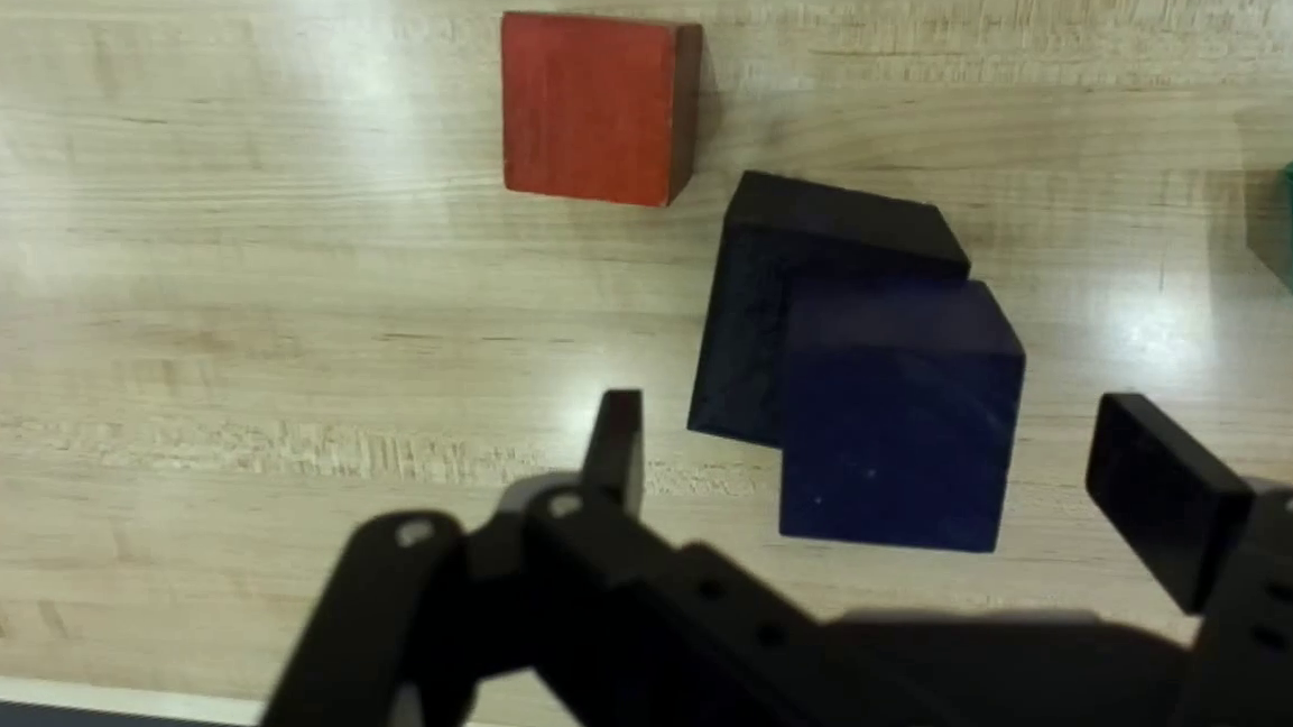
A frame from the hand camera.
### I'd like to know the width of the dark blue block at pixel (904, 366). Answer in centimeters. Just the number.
4.9

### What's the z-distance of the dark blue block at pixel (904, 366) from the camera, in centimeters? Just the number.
17.3

